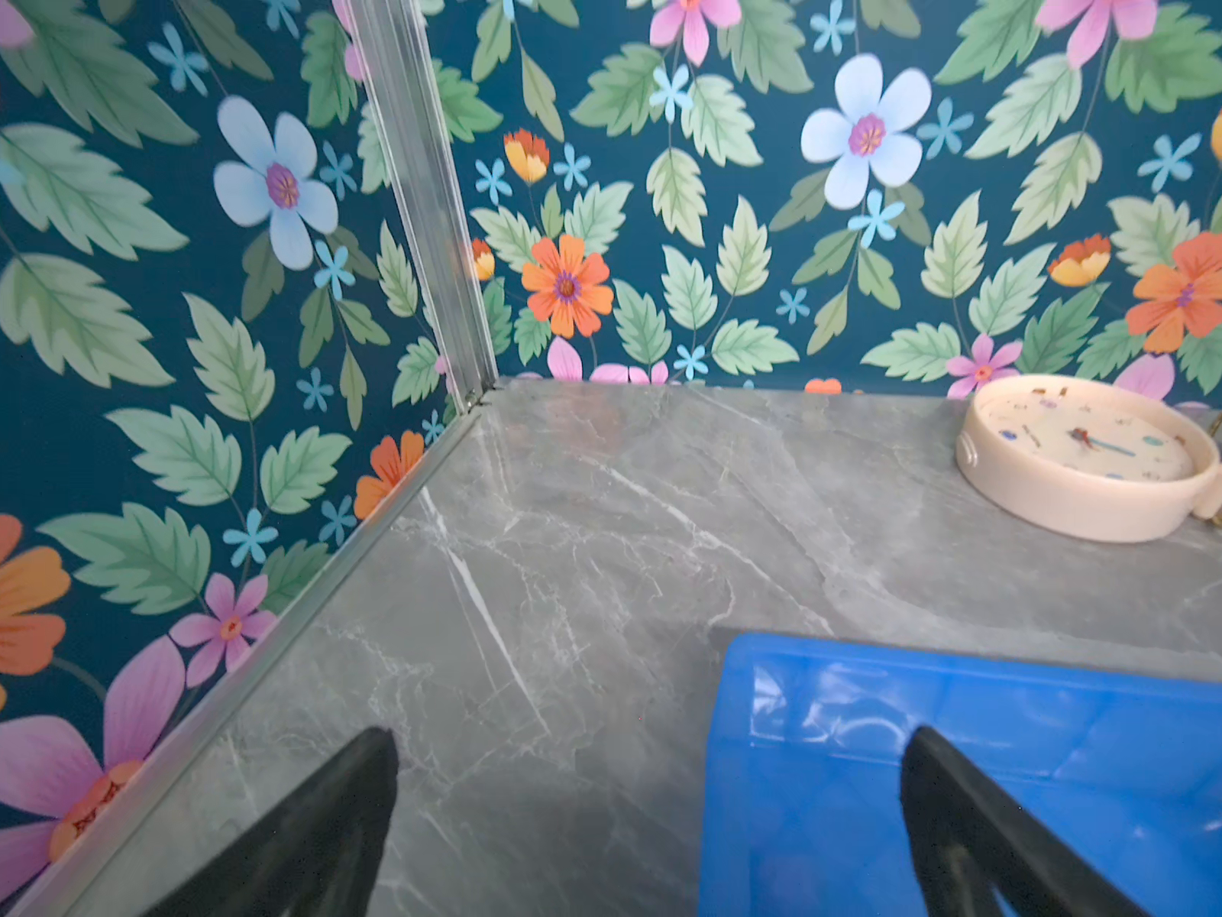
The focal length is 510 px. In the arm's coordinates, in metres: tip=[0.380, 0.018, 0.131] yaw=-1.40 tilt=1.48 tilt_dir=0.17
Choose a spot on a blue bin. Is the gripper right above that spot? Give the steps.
Blue bin: at (1137, 793)
Where the gripper would land: below the picture
Gap right in the picture ≈ 0.177 m
Gap up in the picture ≈ 0.044 m
Picture right, in the arm's axes = (cos(yaw), sin(yaw)) = (cos(-1.40), sin(-1.40)) = (0.170, -0.985)
Picture up, in the arm's axes = (-sin(yaw), cos(yaw)) = (0.985, 0.170)
Move = gap right × picture right + gap up × picture up = 0.177 × (0.170, -0.985) + 0.044 × (0.985, 0.170) = (0.073, -0.167) m
New position = tip + move = (0.380, 0.018) + (0.073, -0.167) = (0.453, -0.149) m
Length of the move = √(0.073² + (-0.167)²) = 0.182 m
Lined up (within 0.02 m)? 0.182 ≥ 0.02, so no
